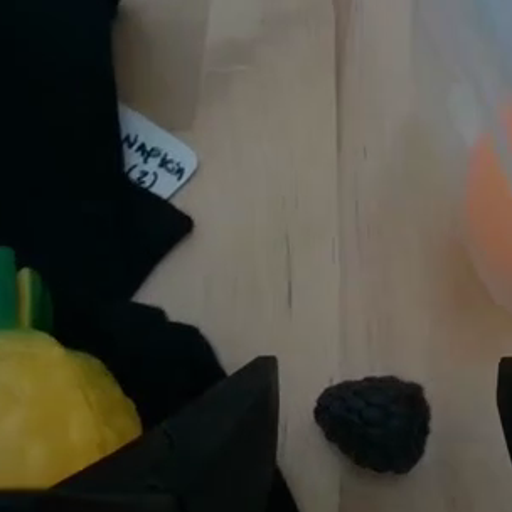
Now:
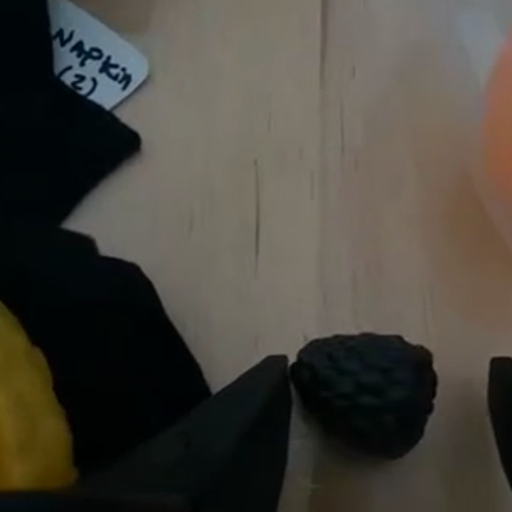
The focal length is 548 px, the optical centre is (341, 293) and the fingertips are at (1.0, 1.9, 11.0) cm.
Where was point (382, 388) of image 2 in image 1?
[382, 420]
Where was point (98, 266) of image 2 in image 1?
[166, 331]
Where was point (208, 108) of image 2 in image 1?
[245, 192]
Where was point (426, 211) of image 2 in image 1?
[428, 270]
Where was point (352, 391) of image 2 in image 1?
[359, 423]
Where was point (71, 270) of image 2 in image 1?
[146, 335]
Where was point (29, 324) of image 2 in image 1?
[121, 380]
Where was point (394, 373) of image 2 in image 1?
[390, 406]
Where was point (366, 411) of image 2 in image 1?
[372, 438]
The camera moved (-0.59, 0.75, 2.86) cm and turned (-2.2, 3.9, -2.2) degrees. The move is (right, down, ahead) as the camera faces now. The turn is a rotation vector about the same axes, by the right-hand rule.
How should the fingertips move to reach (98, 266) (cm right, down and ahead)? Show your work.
In image 1: (166, 331)
Lens distortion: small
Corrected for the turn = (166, 331) rotated by (2.2, -3.9, 2.2) degrees = (123, 303)
Shift in y = 303 - 266 = 37 px
Pixels from centre = 303 - 293 = 10 px
Depth = (focal length * move down - pixels from centre * move ahead) / shift = (548 * 0.75 - 10 * 2.86) / 37 = (411 - 28.6) / 37 = 382.4 / 37 = 10.3 cm
Right of the camera = (x - centre x) * depth / focal length = (98 - 341) * 10.3 / 548 = -4.6 cm
Down from the camera = (y - centre y) * depth / focal length = (266 - 293) * 10.3 / 548 = -0.5 cm
Offset = (right, down, depth) - fingertips = (-4.6, -0.5, 10.3) - (1.0, 1.9, 11.0) = (-5.6, -2.4, -0.7) cm
Is that point where the fingertips would close? no
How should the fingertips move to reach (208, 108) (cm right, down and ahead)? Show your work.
In image 1: (245, 192)
Lens distortion: small
Corrected for the turn = (245, 192) rotated by (2.2, -3.9, 2.2) degrees = (210, 164)
Shift in y = 164 - 108 = 56 px
Pixels from centre = 164 - 293 = -129 px
Depth = (focal length * move down - pixels from centre * move ahead) / shift = (548 * 0.75 - (-129) * 2.86) / 56 = (411 - (-368.94)) / 56 = 779.94 / 56 = 13.9 cm
Right of the camera = (x - centre x) * depth / focal length = (208 - 341) * 13.9 / 548 = -3.4 cm
Down from the camera = (y - centre y) * depth / focal length = (108 - 293) * 13.9 / 548 = -4.7 cm
Offset = (right, down, depth) - fingertips = (-3.4, -4.7, 13.9) - (1.0, 1.9, 11.0) = (-4.4, -6.6, 2.9) cm
Is that point where the fingertips would close? no
